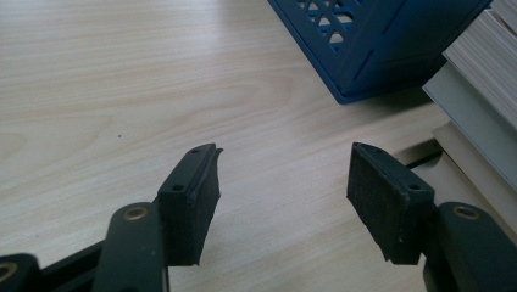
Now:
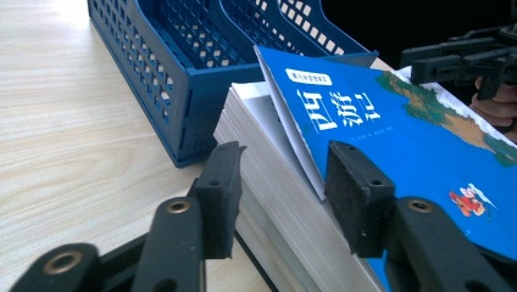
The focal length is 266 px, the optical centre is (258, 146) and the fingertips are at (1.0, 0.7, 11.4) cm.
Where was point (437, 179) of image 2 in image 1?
out of view
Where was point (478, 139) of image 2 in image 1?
out of view
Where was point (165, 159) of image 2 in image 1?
[327, 93]
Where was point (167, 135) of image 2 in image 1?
[330, 65]
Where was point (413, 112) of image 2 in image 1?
out of view
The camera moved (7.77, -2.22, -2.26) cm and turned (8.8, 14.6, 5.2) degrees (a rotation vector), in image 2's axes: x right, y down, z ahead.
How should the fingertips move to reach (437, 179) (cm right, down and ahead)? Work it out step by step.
Same point in image 1: out of view, so can't triangulate
Depth ≈ 17.0 cm
Right of the camera = (x − centre x) × depth / focal length = (437 − 258) × 17.0 / 266 = 11.4 cm
Down from the camera = (y − centre y) × depth / focal length = (179 − 146) × 17.0 / 266 = 2.1 cm
Offset = (right, down, depth) − fingertips = (11.4, 2.1, 17.0) − (1.0, 0.7, 11.4) = (10.4, 1.4, 5.6) cm
Would the fingertips close on that exact spot? no
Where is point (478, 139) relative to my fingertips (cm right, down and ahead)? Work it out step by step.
Same point in image 1: out of view, so can't triangulate
Depth ≈ 23.7 cm
Right of the camera ≈ 19.8 cm
Down from the camera ≈ -0.6 cm
Offset = (right, down, depth) − fingertips = (19.8, -0.6, 23.7) − (1.0, 0.7, 11.4) = (18.8, -1.3, 12.3) cm
Would the fingertips close on that exact spot? no
